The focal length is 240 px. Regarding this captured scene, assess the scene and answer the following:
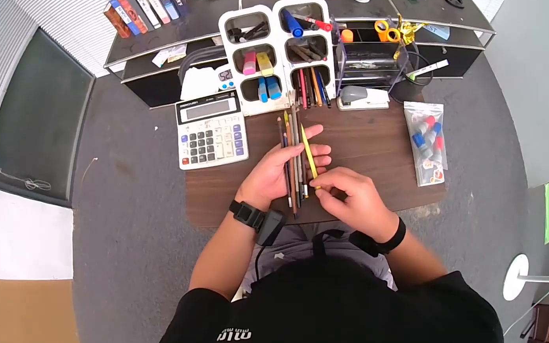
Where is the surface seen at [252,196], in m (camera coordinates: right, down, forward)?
(-0.041, 0.048, 0.449)

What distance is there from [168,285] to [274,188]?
1073mm

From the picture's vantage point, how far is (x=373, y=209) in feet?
1.197

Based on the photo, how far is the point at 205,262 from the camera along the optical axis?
0.401m

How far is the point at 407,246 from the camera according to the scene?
1.189 feet

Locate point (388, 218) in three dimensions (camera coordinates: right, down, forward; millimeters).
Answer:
(192, 83, 373)

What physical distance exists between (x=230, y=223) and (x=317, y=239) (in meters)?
0.270

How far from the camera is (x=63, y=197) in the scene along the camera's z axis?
127.5cm

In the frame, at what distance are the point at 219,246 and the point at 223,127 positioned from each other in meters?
0.255

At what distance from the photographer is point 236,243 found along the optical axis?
0.420 m

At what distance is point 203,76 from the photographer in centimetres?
56.2

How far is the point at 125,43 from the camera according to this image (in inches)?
38.61

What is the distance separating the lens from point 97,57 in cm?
133.4

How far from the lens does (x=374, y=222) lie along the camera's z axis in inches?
14.41

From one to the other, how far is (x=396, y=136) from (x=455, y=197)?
1.037m

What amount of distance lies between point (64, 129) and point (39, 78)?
1.572ft

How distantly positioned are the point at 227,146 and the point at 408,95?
0.429m

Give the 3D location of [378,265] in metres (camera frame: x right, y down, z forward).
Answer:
(0.282, 0.258, 0.577)
